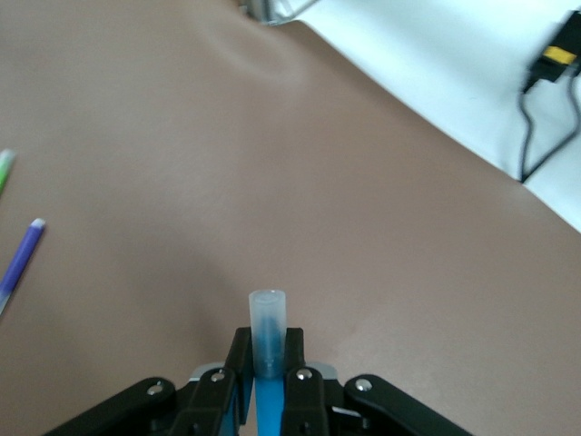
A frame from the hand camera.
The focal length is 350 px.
How far away from the viewer does the point at (456,131) sit?
about 47.9 centimeters

Where along the depth axis is the purple pen seen at (20,264), counting from the camera?
about 44.9 centimeters

is the camera less than 110 centimeters away from the point at (273,138)
True or false?
true

Distance of the point at (137,25) relative to the point at (456,131)?
about 54.4 centimeters

